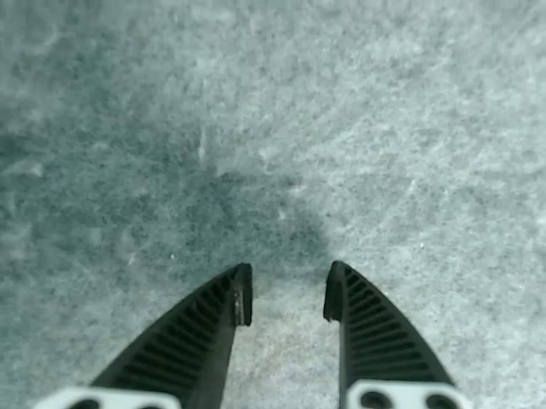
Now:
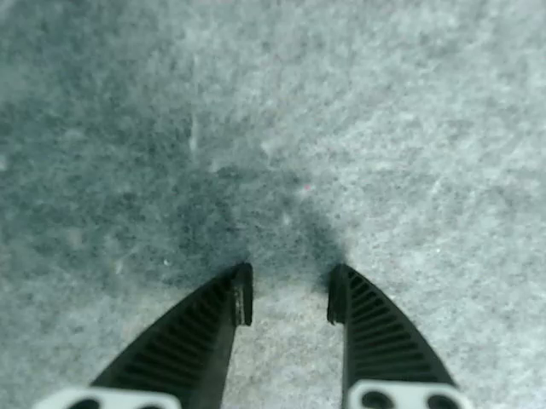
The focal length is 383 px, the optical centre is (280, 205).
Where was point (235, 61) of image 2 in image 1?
[238, 84]
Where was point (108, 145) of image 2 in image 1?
[129, 155]
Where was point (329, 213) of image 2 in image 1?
[321, 211]
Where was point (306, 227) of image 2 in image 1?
[301, 224]
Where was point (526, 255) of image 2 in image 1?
[501, 248]
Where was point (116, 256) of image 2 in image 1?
[130, 251]
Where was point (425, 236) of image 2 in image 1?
[408, 232]
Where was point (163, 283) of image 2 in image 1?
[170, 277]
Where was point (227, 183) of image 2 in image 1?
[230, 186]
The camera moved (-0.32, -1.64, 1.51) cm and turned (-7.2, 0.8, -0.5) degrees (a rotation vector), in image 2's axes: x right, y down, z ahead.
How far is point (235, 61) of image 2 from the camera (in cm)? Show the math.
In image 1: (238, 84)
Lens distortion: small
With the camera's turn undone = (238, 84) rotated by (7.2, -0.8, 0.5) degrees = (232, 28)
Parallax in y = 28 - 61 = -33 px
Pixels from centre = 28 - 205 = -177 px
Depth = (focal length · move down - pixels from centre · move ahead) / parallax = (383 · (-1.64) - (-177) · 1.51) / (-33) = (-628.12 - (-267.27)) / (-33) = -360.85 / (-33) = 10.9 cm
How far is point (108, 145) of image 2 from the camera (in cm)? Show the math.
In image 1: (129, 155)
Lens distortion: small
With the camera's turn undone = (129, 155) rotated by (7.2, -0.8, 0.5) degrees = (120, 103)
Parallax in y = 103 - 145 = -42 px
Pixels from centre = 103 - 205 = -102 px
Depth = (focal length · move down - pixels from centre · move ahead) / parallax = (383 · (-1.64) - (-102) · 1.51) / (-42) = (-628.12 - (-154.02)) / (-42) = -474.1 / (-42) = 11.3 cm
